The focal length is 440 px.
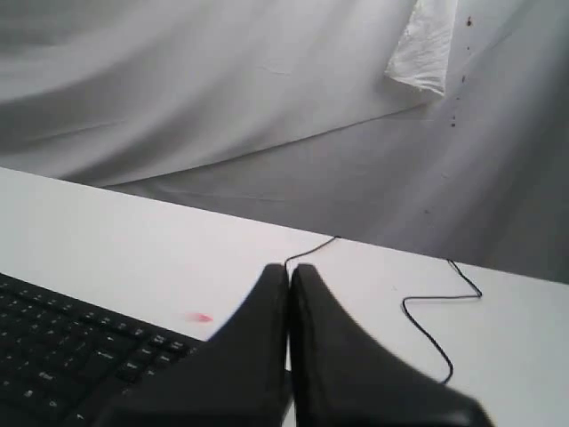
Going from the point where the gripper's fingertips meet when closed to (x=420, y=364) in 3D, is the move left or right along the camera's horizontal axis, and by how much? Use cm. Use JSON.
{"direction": "right", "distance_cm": 13.9}

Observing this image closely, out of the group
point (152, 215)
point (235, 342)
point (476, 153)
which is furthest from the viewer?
point (476, 153)

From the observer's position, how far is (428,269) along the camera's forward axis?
2.144ft

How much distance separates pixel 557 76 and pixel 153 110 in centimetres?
108.8

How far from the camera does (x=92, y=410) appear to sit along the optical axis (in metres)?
0.330

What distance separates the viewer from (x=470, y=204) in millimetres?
1202

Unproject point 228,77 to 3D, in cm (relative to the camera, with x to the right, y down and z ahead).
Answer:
(-15.7, -33.6, 125.6)

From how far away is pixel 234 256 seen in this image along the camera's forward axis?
2.069 ft

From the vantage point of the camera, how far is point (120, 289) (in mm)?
519

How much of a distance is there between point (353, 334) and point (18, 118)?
5.323 ft

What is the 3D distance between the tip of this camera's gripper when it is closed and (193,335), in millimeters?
364

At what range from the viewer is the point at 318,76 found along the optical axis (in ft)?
3.934

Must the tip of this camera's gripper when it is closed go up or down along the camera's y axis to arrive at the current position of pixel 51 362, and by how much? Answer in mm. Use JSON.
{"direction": "down", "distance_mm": 106}

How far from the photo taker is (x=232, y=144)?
1.314 metres

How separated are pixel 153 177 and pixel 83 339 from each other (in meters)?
1.058

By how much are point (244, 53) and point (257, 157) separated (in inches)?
11.56

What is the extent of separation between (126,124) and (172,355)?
110.5 cm

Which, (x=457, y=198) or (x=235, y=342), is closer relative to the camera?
(x=235, y=342)

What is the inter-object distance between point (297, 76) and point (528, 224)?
737mm

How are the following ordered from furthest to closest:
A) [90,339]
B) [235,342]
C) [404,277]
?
[404,277]
[90,339]
[235,342]

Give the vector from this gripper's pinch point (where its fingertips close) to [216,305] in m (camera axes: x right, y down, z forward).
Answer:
(-0.080, 0.094, 0.391)

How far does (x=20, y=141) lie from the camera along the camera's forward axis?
57.31 inches

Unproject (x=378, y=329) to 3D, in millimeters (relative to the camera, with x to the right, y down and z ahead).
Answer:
(108, 153, 501)

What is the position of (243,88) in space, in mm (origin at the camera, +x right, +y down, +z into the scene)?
(-116, -307, 1257)

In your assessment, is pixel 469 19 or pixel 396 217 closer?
pixel 469 19

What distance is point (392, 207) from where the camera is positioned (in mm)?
1258

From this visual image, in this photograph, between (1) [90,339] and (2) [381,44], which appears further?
(2) [381,44]
